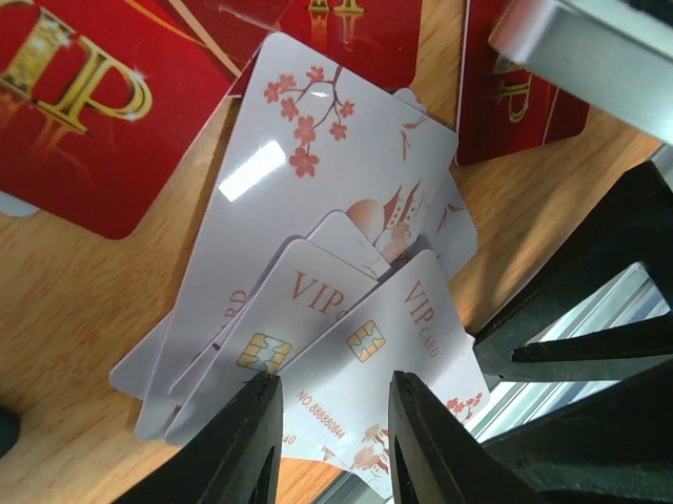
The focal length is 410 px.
Q1. Is pixel [74, 149] nearer the camera than pixel [463, 25], or is it the reverse?
A1. pixel [74, 149]

Q2. Is pixel [90, 383] nearer the camera than pixel [471, 217], or is it the reverse?
A2. pixel [90, 383]

Q3. From pixel [90, 284], how far is pixel [74, 149] in cm? Number only.
A3. 2.3

